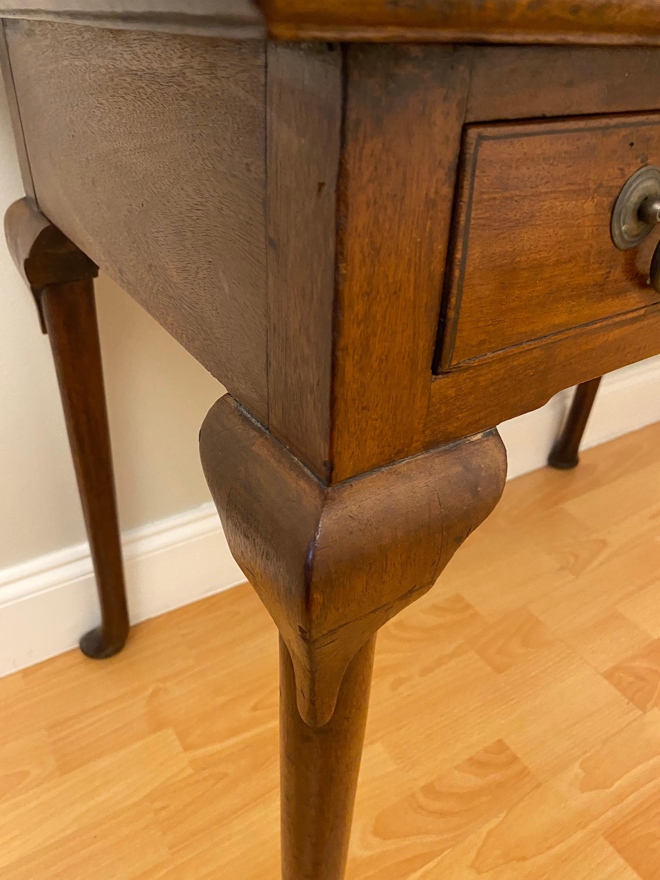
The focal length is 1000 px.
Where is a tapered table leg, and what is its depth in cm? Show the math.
Location: (78, 398)
Edges: (33, 201), (121, 648)
Size in the image = √((121 - 33)² + (648 - 201)²) = 456 px
Actual size ≈ 47.0 cm
Distance = focal length · actual size / size in the image = 1000 · 47.0 / 456 = 103.1 cm
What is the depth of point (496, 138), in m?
0.465
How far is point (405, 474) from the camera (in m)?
0.529
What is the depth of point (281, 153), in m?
0.450
